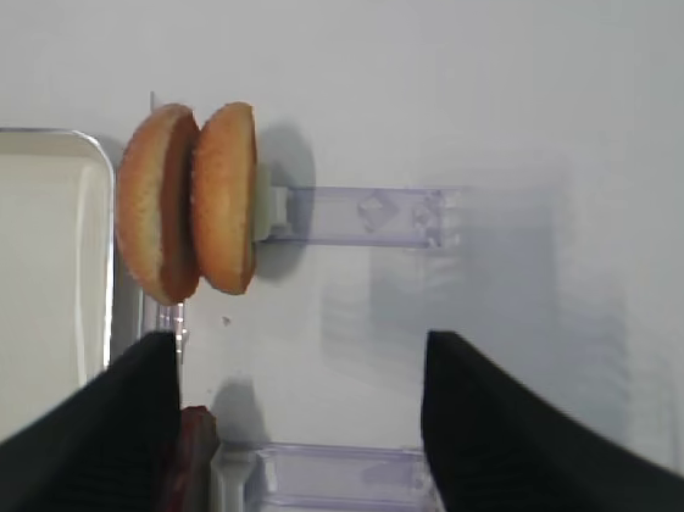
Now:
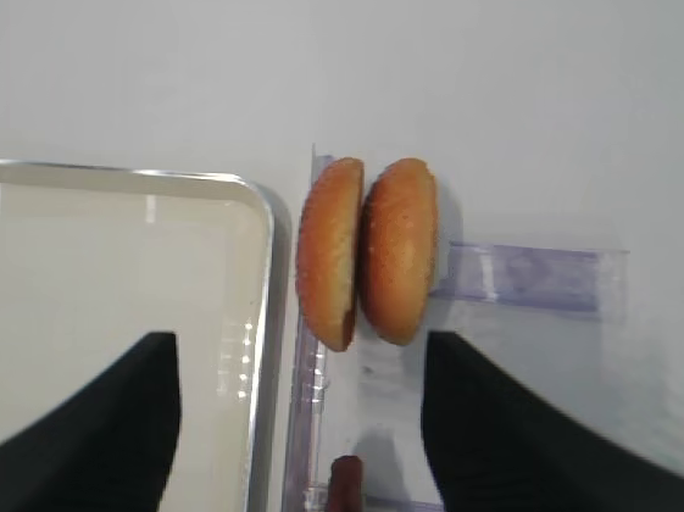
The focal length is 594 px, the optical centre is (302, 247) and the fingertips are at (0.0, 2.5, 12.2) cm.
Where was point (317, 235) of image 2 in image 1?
[126, 188]
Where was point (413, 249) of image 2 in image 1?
[228, 197]
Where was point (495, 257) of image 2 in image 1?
[345, 200]
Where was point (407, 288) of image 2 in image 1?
[225, 237]
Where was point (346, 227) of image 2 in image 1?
[152, 178]
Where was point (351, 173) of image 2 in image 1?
[164, 121]
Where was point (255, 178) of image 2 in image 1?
[99, 130]
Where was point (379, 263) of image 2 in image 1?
[198, 214]
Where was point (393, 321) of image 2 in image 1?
[217, 271]
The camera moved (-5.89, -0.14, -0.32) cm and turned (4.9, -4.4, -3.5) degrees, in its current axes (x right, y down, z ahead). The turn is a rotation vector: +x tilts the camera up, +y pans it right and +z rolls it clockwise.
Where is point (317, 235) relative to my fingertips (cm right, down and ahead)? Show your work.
Match in image 1: (126, 188)
Lens distortion: small
Corrected for the turn = (126, 188) rotated by (-4.9, 4.4, 3.5) degrees = (178, 231)
Shift in x = 178 - 317 = -139 px
Pixels from centre = 178 - 302 = -124 px
Depth = (focal length · move right - pixels from centre · move ahead) / shift = (594 · (-5.89) - (-124) · (-0.32)) / (-139) = (-3498.66 - 39.68) / (-139) = -3538.34 / (-139) = 25.5 cm
Right of the camera = (x - centre x) · depth / focal length = (317 - 302) · 25.5 / 594 = 0.6 cm
Down from the camera = (y - centre y) · depth / focal length = (235 - 247) · 25.5 / 594 = -0.5 cm
Offset = (right, down, depth) - fingertips = (0.6, -0.5, 25.5) - (0.0, 2.5, 12.2) = (0.6, -3.0, 13.3) cm
Would closing now pinch that exact spot? no
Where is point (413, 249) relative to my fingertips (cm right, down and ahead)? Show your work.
Match in image 1: (228, 197)
Lens distortion: small
Corrected for the turn = (228, 197) rotated by (-4.9, 4.4, 3.5) degrees = (276, 245)
Shift in x = 276 - 413 = -137 px
Pixels from centre = 276 - 302 = -26 px
Depth = (focal length · move right - pixels from centre · move ahead) / shift = (594 · (-5.89) - (-26) · (-0.32)) / (-137) = (-3498.66 - 8.32) / (-137) = -3506.98 / (-137) = 25.6 cm
Right of the camera = (x - centre x) · depth / focal length = (413 - 302) · 25.6 / 594 = 4.8 cm
Down from the camera = (y - centre y) · depth / focal length = (249 - 247) · 25.6 / 594 = 0.1 cm
Offset = (right, down, depth) - fingertips = (4.8, 0.1, 25.6) - (0.0, 2.5, 12.2) = (4.8, -2.4, 13.4) cm
Would closing now pinch that exact spot? no
